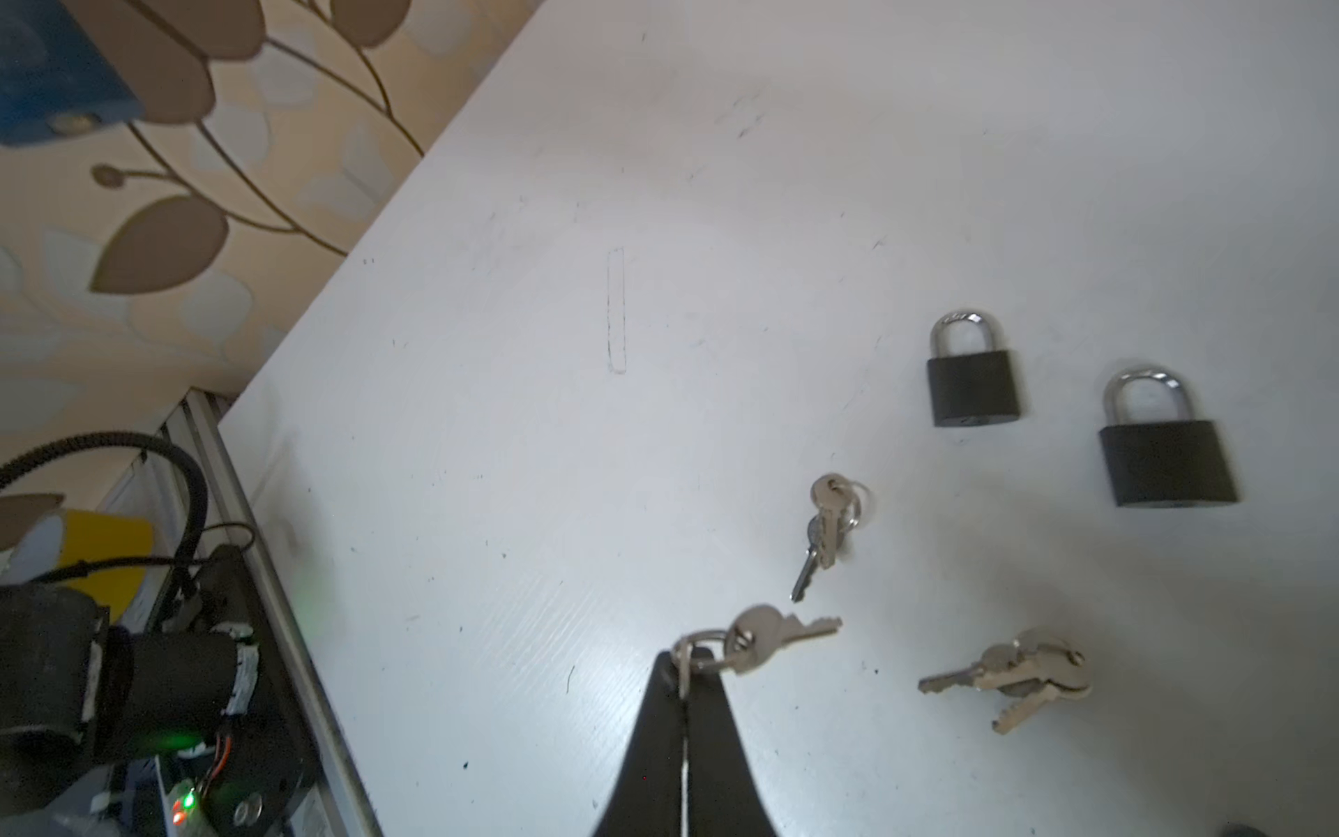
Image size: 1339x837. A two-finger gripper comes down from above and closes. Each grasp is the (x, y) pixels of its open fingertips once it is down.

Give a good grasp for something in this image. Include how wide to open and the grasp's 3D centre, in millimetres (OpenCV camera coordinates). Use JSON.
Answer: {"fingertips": [[971, 323], [973, 467]], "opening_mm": 65, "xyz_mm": [127, -6, 209]}

